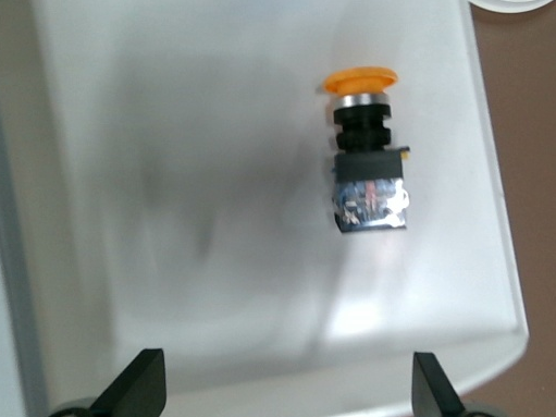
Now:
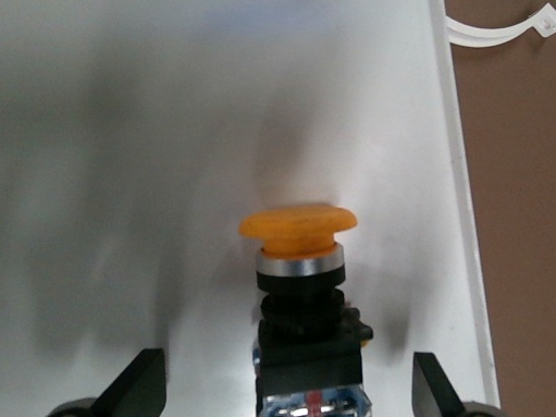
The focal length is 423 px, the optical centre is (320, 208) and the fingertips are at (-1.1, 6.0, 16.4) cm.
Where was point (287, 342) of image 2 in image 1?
[352, 151]
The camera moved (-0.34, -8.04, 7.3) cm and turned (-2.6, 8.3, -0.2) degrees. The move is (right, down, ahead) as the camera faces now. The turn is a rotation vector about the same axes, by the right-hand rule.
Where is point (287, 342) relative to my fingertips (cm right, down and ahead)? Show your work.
In image 1: (352, 151)
Lens distortion: small
Corrected for the turn = (352, 151) rotated by (2.6, -8.3, 0.2) degrees = (291, 131)
Disparity in y = 131 - 342 = -211 px
Pixels from centre = 131 - 208 = -77 px
Depth = (focal length * move down - pixels from centre * move ahead) / disparity = (423 * (-8.04) - (-77) * 7.3) / (-211) = (-3400.92 - (-562.1)) / (-211) = -2838.82 / (-211) = 13.5 cm
Right of the camera = (x - centre x) * depth / focal length = (287 - 320) * 13.5 / 423 = -1.1 cm
Down from the camera = (y - centre y) * depth / focal length = (342 - 208) * 13.5 / 423 = 4.3 cm
Offset = (right, down, depth) - fingertips = (-1.1, 4.3, 13.5) - (-1.1, 6.0, 16.4) = (0.0, -1.7, -2.9) cm
Between the fingers? no
